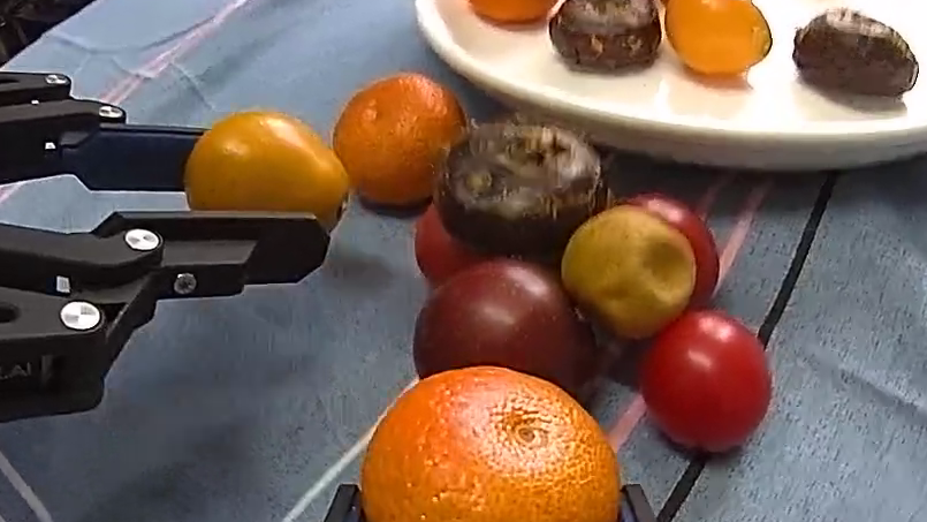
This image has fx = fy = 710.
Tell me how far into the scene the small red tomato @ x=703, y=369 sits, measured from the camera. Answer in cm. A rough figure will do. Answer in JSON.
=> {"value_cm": 14}
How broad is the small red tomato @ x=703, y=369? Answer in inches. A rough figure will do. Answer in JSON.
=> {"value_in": 1}
